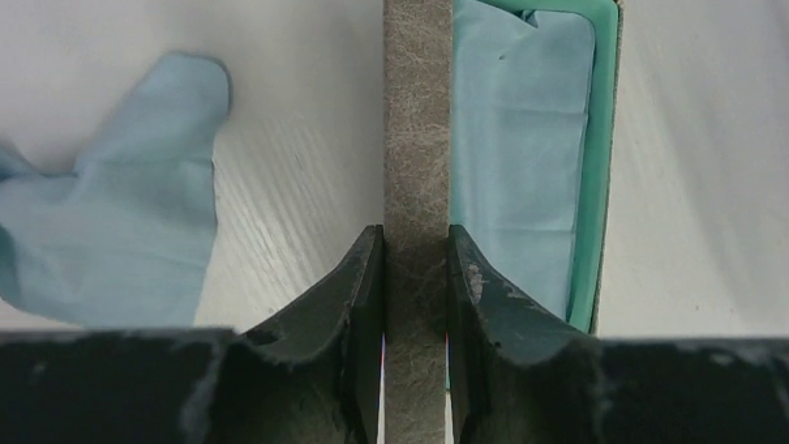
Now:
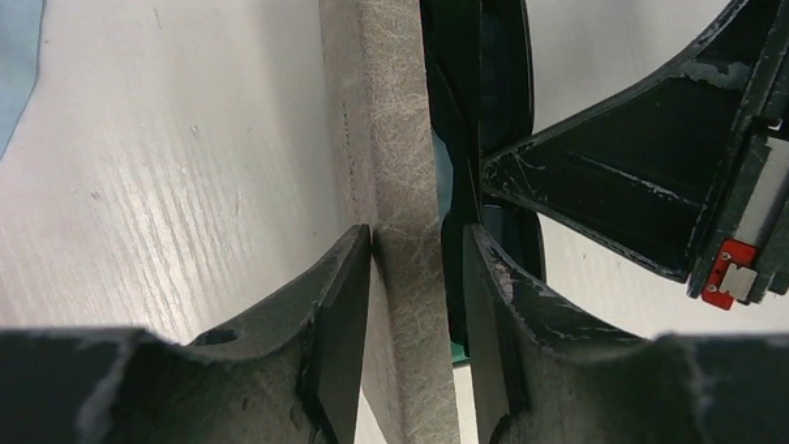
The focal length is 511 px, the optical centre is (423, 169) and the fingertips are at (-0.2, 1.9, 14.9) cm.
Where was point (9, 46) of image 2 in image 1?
[194, 211]
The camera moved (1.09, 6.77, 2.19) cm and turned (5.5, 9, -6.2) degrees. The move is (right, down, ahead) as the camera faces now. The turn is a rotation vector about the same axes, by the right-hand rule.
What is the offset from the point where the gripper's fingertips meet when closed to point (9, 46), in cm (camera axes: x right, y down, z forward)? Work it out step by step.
Same point in image 1: (194, 211)
Lens distortion: small
With the camera's turn undone = (194, 211) rotated by (-5.5, -9, 6.2) degrees = (80, 235)
Parallax in y = 235 - 46 = 189 px
Pixels from centre = 235 - 169 = 66 px
Depth = (focal length * move down - pixels from centre * move ahead) / parallax = (511 * 6.77 - 66 * 2.19) / 189 = (3459.47 - 144.54) / 189 = 3314.93 / 189 = 17.5 cm
Right of the camera ~ -14.4 cm
Down from the camera ~ -4.3 cm
From the fingertips = (right, down, depth) - fingertips = (-14.4, -4.3, 17.5) - (-0.2, 1.9, 14.9) = (-14.2, -6.2, 2.6) cm
Would the fingertips close on that exact spot? no
